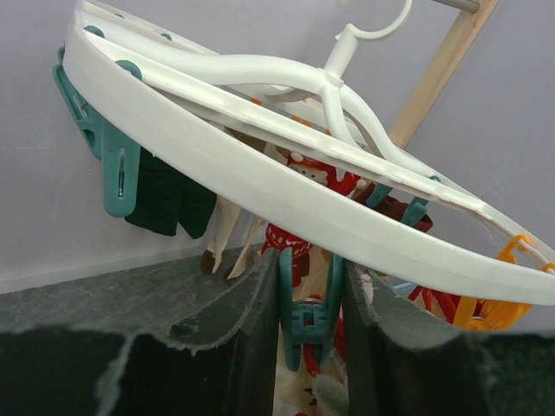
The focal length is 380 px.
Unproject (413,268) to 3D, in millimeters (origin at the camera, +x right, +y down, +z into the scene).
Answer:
(43, 19, 115)

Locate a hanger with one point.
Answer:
[229,165]

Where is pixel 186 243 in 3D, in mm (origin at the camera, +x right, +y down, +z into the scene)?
(-169, 66, 724)

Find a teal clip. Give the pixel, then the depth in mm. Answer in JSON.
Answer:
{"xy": [310, 322], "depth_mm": 131}

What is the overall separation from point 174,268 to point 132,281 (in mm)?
74

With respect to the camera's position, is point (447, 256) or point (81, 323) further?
point (81, 323)

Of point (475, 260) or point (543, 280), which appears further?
point (543, 280)

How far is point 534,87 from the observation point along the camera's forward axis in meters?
0.576

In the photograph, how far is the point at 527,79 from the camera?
58.3 cm

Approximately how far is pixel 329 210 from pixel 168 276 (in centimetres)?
62.4

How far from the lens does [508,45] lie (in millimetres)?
604

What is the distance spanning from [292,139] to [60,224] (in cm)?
50.0

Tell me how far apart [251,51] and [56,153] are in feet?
0.927

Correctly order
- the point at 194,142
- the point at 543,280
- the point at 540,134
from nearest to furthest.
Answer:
1. the point at 194,142
2. the point at 543,280
3. the point at 540,134

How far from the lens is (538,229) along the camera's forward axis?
23.24 inches

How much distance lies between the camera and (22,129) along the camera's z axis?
463mm

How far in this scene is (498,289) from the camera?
0.135 m

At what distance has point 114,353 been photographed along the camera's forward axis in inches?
1.35

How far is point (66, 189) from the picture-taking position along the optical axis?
0.546 m
